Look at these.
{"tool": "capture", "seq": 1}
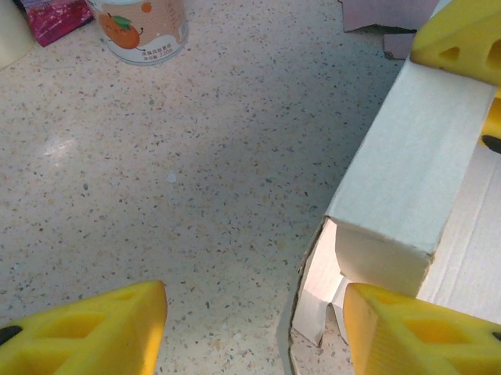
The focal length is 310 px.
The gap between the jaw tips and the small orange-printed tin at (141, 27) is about twenty-two centimetres.
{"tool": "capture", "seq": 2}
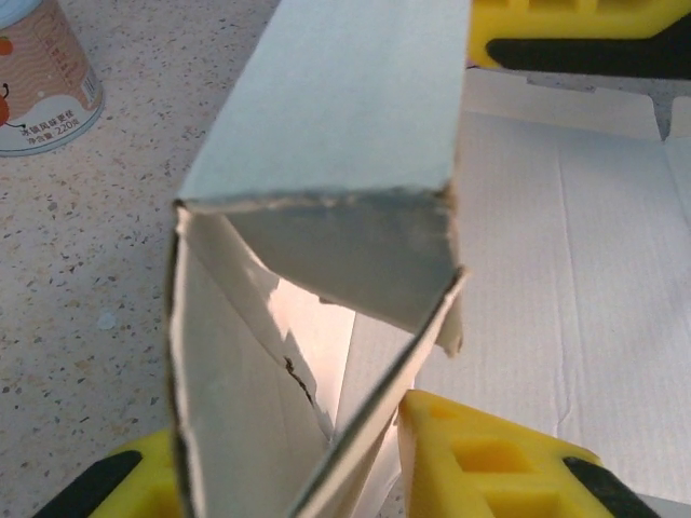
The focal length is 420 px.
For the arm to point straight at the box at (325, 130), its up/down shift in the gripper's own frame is seven centimetres up.
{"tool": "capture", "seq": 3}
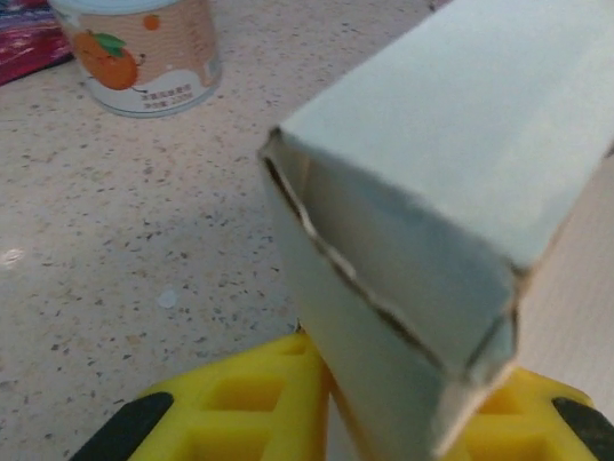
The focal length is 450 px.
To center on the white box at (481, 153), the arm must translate right.
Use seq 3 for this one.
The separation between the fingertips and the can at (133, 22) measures eighteen centimetres.
